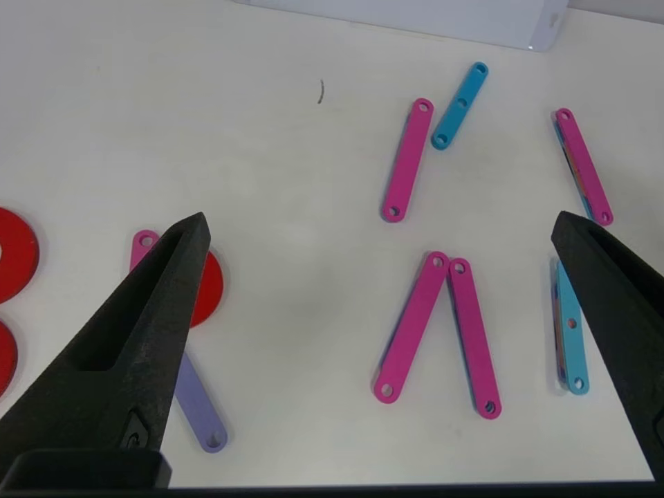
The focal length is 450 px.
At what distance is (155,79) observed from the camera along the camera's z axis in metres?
0.390

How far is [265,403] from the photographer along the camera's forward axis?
324 millimetres

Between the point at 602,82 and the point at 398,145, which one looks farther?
the point at 602,82

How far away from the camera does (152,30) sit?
0.410 metres

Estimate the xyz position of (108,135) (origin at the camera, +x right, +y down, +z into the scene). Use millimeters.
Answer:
(-180, -92, 365)

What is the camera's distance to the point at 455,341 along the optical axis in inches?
14.48

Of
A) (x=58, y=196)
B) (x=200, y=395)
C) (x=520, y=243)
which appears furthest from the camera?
(x=520, y=243)

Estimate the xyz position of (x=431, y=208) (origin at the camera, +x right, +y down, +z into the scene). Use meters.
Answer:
(0.092, -0.037, 0.406)

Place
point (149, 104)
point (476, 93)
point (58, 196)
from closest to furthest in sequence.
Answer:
1. point (58, 196)
2. point (149, 104)
3. point (476, 93)

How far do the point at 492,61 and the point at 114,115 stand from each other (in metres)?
0.391

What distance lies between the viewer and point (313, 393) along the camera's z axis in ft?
1.089

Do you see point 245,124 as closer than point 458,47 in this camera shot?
Yes

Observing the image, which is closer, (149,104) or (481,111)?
(149,104)

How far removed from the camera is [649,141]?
498mm

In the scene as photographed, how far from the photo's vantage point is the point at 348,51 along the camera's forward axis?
17.68 inches

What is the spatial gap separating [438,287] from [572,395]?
0.151 m

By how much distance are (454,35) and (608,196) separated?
24.2cm

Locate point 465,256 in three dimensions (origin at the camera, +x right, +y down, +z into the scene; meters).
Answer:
(0.121, 0.007, 0.396)

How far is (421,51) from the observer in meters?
0.473

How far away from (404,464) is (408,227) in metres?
0.191

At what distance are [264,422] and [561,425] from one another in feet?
0.797

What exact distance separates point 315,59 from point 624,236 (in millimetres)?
362

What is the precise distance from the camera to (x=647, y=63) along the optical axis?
21.33 inches
